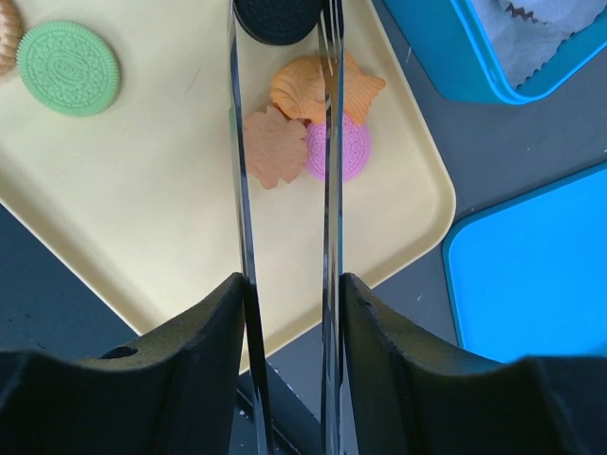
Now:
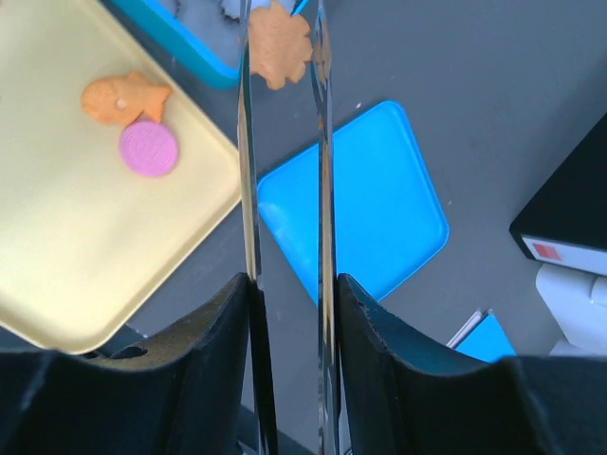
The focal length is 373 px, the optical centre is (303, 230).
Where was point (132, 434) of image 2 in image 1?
on the gripper
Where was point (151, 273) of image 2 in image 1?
[304, 307]
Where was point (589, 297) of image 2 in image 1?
out of view
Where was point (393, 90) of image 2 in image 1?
out of view
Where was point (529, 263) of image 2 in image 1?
out of view
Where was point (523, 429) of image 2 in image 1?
on the gripper
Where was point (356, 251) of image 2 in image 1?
[532, 325]
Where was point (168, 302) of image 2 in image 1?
[311, 341]
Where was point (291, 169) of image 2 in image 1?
[499, 216]
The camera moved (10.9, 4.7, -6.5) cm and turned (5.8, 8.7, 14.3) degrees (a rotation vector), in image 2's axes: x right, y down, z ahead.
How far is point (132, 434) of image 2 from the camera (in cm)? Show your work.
In image 1: it moves with the camera, so can't triangulate
Depth by eye: about 4.8 cm
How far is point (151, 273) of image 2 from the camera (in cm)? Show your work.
In image 1: (304, 307)
Lens distortion: small
With the camera's turn undone = (304, 307) rotated by (-5.8, -8.7, -14.3) degrees = (271, 352)
Shift in x = 271 - 151 = 120 px
Pixels from centre = 271 - 303 = -32 px
Depth = (focal length * move right - pixels from centre * move ahead) / shift = (373 * 10.9 - (-32) * (-6.5)) / 120 = (4065.7 - 208) / 120 = 3857.7 / 120 = 32.1 cm
